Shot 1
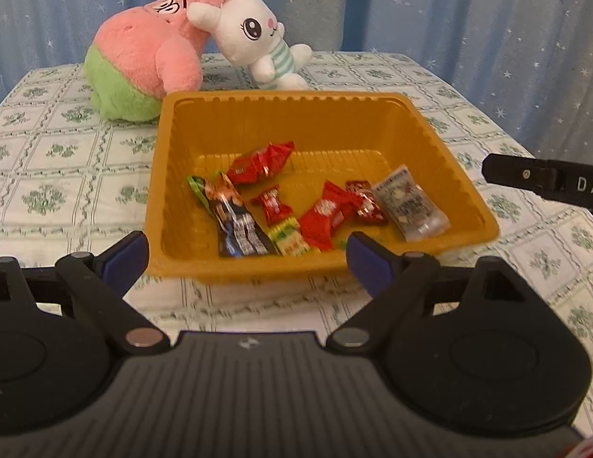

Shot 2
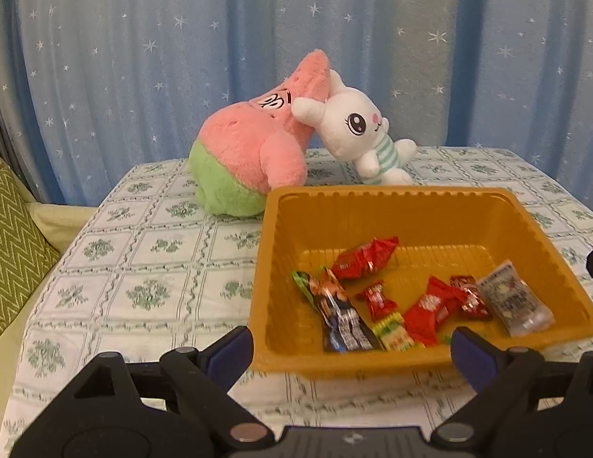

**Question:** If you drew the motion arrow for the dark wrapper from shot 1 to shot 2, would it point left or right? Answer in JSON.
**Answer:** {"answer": "right"}

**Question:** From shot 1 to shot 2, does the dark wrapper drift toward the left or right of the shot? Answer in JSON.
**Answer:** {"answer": "right"}

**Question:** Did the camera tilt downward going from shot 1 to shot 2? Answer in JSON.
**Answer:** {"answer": "no"}

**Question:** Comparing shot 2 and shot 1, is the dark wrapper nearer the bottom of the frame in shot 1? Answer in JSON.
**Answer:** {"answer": "no"}

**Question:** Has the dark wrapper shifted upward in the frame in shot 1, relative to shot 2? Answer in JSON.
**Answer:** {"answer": "yes"}

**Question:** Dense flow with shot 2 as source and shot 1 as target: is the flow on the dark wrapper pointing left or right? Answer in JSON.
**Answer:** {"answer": "left"}

